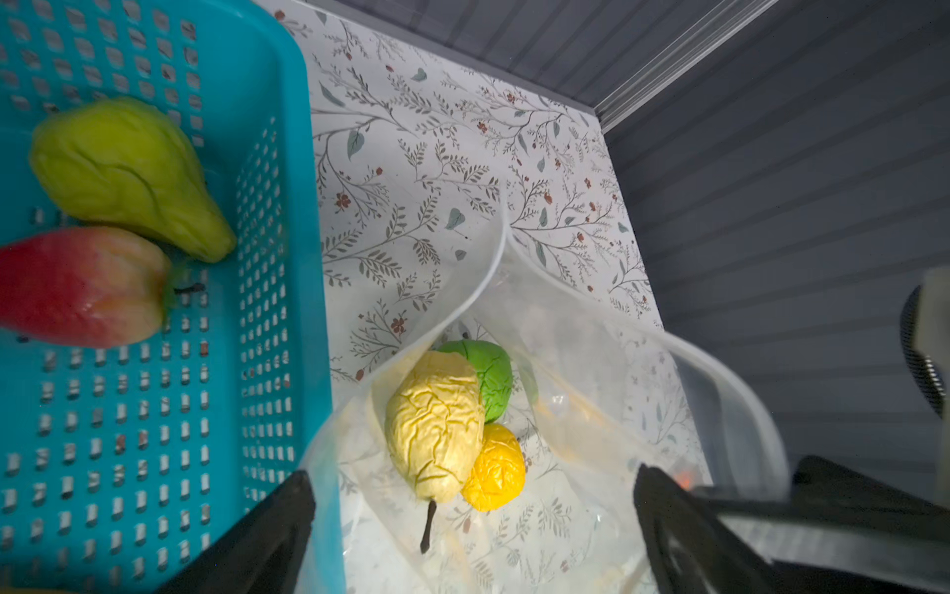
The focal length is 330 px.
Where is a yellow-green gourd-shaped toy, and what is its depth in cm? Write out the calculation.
Position in the image: (129, 174)
Edge pixels: (121, 228), (160, 111)
Size in the image = sqrt((160 - 121)**2 + (228 - 111)**2) = 123 px
Real size ~ 6.2 cm
Depth = focal length * real size / size in the image = 330 * 6.2 / 123 = 16.6 cm
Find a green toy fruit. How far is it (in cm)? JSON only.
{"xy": [489, 375], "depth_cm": 25.6}
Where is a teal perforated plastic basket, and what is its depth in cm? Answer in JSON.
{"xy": [267, 308], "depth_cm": 18.7}
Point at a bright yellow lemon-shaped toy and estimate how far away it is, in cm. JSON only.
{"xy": [496, 468], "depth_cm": 24.1}
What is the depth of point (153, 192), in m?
0.17
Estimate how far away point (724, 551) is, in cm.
6.4
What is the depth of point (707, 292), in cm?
57.3
